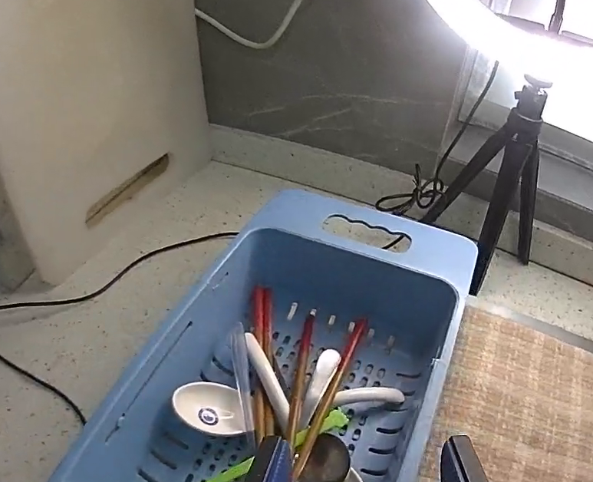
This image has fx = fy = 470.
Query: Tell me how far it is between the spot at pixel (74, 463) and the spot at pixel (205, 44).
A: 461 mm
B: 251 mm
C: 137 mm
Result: A
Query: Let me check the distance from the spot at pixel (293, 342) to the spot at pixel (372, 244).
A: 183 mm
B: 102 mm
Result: B
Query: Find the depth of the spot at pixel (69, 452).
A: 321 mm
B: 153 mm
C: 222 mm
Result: C
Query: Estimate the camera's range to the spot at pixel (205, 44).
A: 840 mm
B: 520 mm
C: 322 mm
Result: B
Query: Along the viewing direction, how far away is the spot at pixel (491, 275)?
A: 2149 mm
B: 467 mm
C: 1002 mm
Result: B
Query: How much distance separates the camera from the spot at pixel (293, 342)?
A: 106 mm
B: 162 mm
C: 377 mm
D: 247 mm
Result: C
